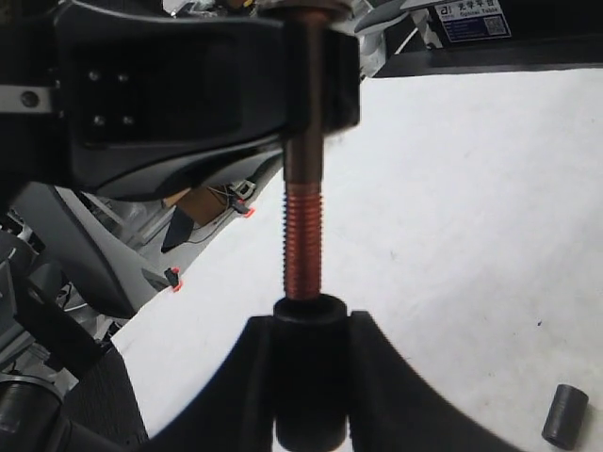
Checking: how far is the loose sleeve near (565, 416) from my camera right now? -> 26.3 centimeters
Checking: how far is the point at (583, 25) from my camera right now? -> 51.1 centimeters
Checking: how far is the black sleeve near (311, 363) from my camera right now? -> 9.8 centimeters
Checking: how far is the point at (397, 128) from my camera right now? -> 56.7 centimeters
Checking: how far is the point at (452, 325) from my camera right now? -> 35.4 centimeters
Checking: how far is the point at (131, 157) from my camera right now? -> 12.7 centimeters
